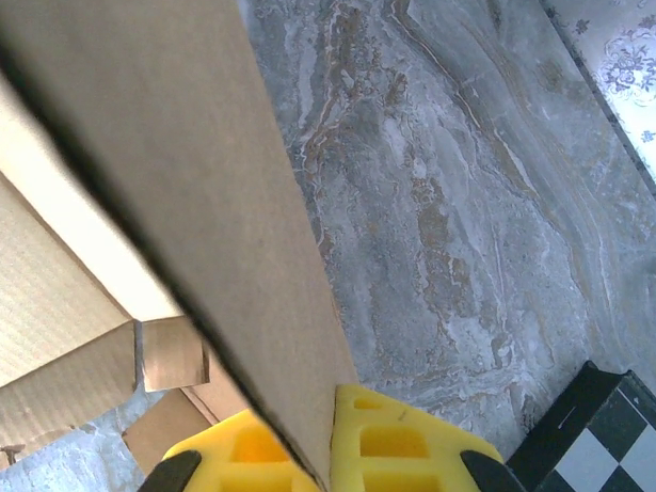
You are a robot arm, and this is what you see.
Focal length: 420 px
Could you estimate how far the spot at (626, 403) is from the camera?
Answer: 32.0 cm.
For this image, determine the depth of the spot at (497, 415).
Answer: Roughly 34.1 cm from the viewpoint.
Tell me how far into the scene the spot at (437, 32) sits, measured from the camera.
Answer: Its depth is about 35.9 cm.
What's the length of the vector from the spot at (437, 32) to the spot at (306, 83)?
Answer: I'd say 12.8 cm.
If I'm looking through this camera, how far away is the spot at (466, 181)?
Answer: I'd estimate 35.3 cm.
